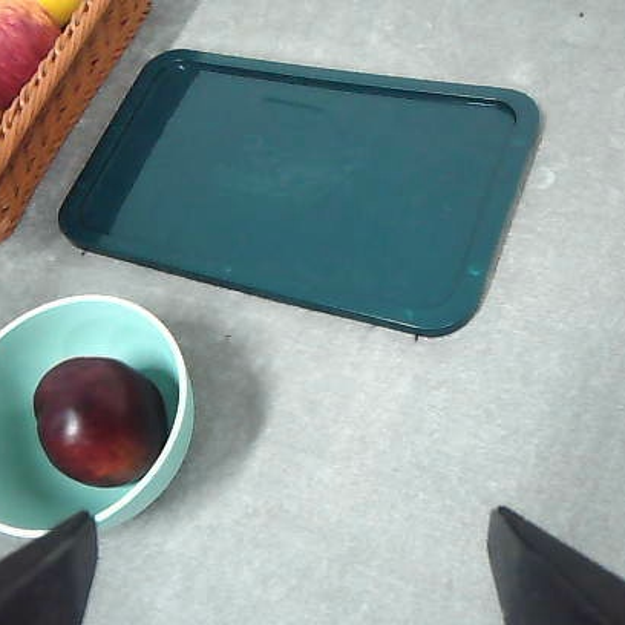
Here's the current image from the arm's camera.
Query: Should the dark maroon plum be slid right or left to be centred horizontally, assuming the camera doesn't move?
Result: Right
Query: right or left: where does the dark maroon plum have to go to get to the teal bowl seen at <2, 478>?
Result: Left
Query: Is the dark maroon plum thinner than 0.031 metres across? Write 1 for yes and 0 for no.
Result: 0
